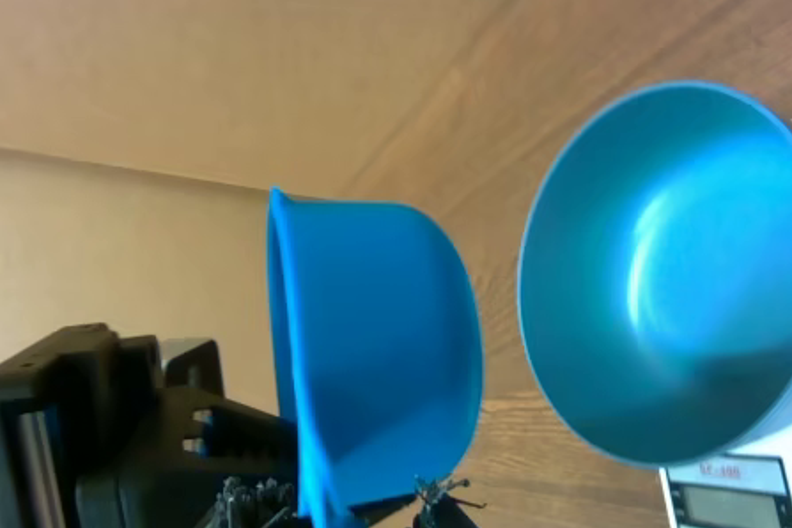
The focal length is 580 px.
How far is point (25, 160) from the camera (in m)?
0.80
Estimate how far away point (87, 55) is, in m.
0.62
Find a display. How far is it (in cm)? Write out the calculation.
Location: (737, 511)
Edge pixels: (686, 499), (778, 517)
Size in pixels = sqrt((778 - 686)**2 + (517 - 499)**2) = 94 px
Real size ~ 4.5 cm
Distance from the camera = focal length * real size / size in pixels = 580 * 4.5 / 94 = 27.8 cm
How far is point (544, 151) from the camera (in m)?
0.47
